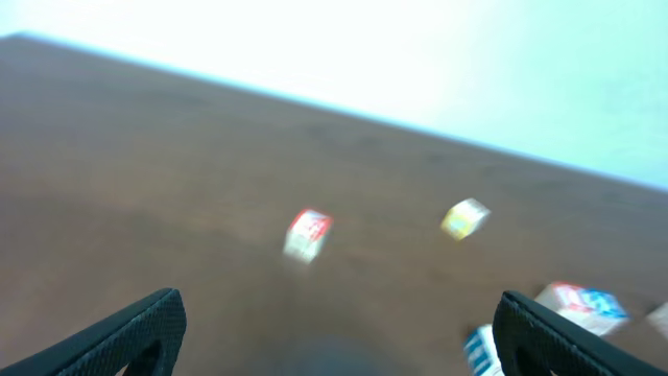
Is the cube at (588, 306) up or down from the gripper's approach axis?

You'd move down.

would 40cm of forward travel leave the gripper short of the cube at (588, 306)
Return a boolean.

false

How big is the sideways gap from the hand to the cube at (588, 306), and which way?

About 23.9cm right.

